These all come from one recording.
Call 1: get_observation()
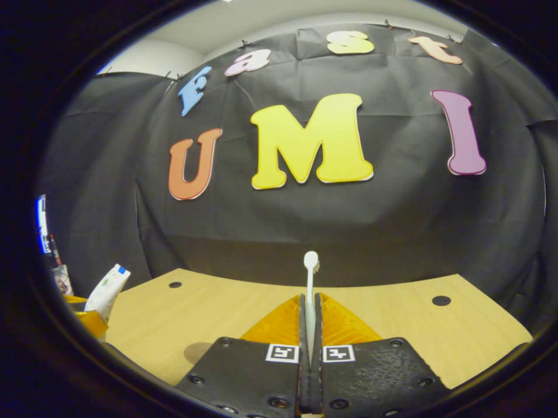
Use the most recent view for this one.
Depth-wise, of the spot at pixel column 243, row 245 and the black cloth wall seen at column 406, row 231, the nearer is the black cloth wall seen at column 406, row 231.
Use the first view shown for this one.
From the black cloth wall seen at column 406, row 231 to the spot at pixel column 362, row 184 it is 18.7cm.
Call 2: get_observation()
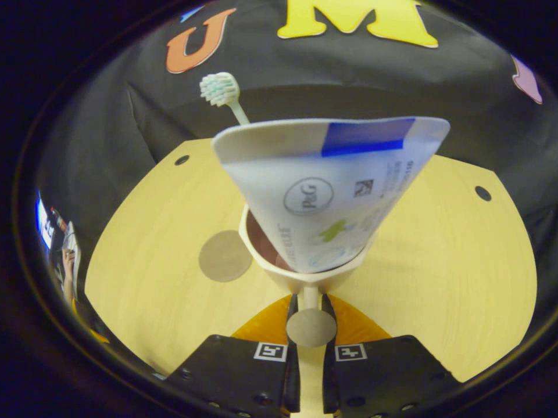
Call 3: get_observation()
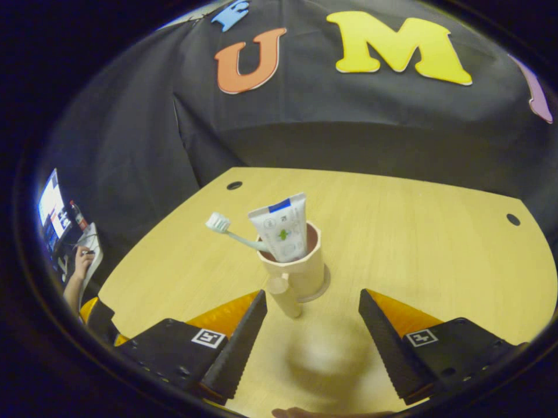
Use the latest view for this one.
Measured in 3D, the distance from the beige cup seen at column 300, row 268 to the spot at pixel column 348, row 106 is 44.4cm.
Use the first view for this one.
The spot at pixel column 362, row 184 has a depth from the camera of 44.0cm.
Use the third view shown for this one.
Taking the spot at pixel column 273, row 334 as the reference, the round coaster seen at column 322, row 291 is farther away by 4.4cm.
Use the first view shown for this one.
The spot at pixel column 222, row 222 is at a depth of 60.1cm.
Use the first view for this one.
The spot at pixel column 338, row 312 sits 10.2cm from the camera.
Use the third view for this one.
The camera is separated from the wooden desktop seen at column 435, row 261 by 23.2cm.
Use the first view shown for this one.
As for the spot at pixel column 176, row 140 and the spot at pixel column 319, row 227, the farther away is the spot at pixel column 176, row 140.
